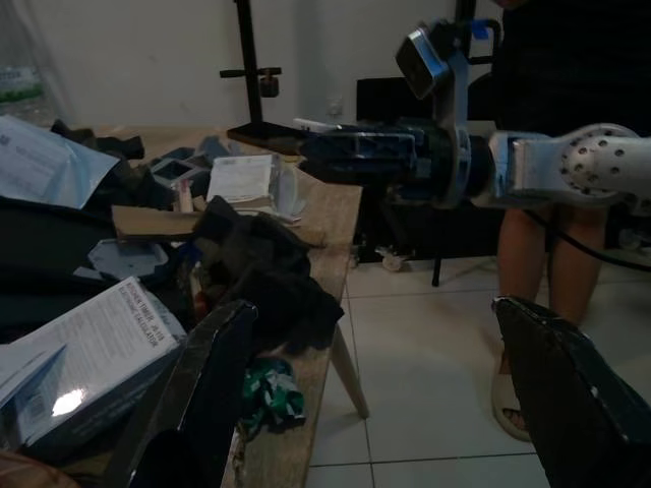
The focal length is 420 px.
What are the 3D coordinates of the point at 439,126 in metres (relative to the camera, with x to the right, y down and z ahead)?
(0.082, -0.088, 0.310)

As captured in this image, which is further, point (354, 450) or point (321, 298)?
point (354, 450)

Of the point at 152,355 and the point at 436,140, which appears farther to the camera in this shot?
the point at 436,140

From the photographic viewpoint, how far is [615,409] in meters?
0.065

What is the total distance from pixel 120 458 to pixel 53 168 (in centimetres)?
38.7

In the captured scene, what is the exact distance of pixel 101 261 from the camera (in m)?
0.309

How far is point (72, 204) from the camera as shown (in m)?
0.355

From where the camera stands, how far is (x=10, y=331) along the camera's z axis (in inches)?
10.55

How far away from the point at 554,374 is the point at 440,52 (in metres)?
0.266

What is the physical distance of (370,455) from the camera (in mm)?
897

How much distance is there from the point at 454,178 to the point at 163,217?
243 millimetres

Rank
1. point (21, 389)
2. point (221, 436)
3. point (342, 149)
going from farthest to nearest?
1. point (342, 149)
2. point (21, 389)
3. point (221, 436)

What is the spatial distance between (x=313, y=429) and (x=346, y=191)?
1.027 ft

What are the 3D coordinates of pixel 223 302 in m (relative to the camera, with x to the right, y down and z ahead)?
(-0.069, 0.039, 0.264)

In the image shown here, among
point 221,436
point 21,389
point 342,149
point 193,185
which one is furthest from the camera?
point 193,185

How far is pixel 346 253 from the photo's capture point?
38.3 centimetres

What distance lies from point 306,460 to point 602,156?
27.3 cm

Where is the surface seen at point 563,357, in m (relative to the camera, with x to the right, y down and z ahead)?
(0.044, 0.022, 0.077)

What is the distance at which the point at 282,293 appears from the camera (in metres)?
0.262

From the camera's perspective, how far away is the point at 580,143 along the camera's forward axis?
0.290 meters

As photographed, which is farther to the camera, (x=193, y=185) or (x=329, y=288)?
(x=193, y=185)

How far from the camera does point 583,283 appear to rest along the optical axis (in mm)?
962
